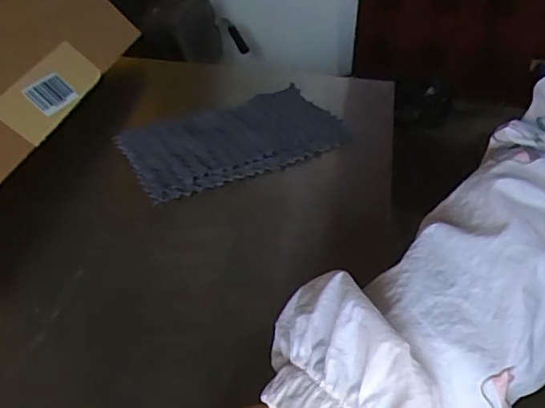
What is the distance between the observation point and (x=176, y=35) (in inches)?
39.28

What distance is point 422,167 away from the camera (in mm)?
1194

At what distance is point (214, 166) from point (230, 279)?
12.6 cm

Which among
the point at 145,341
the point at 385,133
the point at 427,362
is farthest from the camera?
the point at 385,133

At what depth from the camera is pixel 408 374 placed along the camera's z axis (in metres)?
0.18

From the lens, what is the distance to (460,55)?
1.13m

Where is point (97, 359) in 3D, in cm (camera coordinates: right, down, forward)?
(-10.5, 9.4, 31.9)

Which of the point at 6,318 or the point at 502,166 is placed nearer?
the point at 502,166

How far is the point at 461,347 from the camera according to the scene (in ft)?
0.66

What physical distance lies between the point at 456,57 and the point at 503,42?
0.10 meters

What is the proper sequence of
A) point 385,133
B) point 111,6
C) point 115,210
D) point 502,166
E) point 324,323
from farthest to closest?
point 111,6
point 385,133
point 115,210
point 502,166
point 324,323

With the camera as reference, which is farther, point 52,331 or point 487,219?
point 52,331

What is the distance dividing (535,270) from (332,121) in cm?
32.1

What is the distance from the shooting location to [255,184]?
45.0 centimetres

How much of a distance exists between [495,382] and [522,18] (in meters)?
1.09

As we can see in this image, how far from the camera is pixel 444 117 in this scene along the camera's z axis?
1.19 metres

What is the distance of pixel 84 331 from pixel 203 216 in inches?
4.82

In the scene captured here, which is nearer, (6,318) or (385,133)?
(6,318)

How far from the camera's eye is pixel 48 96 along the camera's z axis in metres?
0.46

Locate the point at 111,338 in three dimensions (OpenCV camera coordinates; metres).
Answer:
(-0.100, 0.083, 0.329)

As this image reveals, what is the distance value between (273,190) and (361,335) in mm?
251

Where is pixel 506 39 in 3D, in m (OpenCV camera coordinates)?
(0.491, -0.346, 1.114)

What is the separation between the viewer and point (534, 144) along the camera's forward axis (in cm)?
25.3
